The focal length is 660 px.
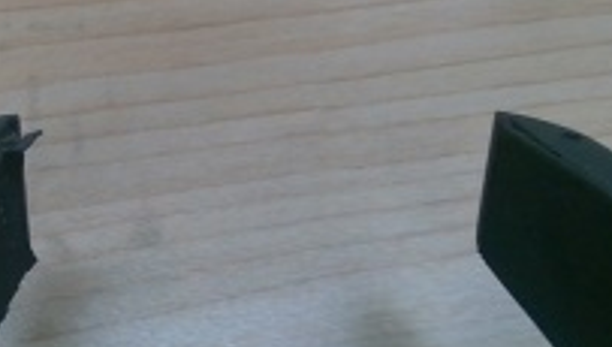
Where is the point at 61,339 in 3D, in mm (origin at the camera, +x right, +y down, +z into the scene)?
(-44, 30, 115)

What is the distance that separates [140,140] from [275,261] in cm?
3.8

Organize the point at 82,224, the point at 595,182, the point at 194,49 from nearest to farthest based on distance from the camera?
the point at 595,182 < the point at 82,224 < the point at 194,49

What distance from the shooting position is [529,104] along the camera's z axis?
16.1 centimetres

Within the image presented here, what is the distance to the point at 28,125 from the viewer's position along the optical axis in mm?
132

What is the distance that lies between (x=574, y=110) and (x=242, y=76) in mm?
76

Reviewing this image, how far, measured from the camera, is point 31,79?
0.137m

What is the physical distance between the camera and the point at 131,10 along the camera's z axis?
15.1 centimetres

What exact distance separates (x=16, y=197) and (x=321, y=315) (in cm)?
6.3

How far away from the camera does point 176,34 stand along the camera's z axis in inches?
5.93

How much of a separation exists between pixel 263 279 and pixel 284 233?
0.034 ft

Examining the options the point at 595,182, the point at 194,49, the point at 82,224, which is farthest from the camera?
the point at 194,49

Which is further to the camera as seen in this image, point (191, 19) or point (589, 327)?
point (191, 19)

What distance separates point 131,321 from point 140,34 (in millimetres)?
67

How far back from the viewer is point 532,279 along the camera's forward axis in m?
0.097

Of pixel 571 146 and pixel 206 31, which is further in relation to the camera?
pixel 206 31

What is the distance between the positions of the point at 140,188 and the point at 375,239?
4.8cm

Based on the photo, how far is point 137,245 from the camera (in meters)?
0.126

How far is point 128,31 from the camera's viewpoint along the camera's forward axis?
148 mm

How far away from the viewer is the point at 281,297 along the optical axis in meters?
0.127

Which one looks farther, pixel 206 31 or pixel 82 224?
pixel 206 31

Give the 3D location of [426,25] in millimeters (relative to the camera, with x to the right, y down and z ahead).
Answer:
(29, -37, 166)

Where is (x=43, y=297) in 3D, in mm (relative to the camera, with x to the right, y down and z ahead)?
(-49, 23, 117)
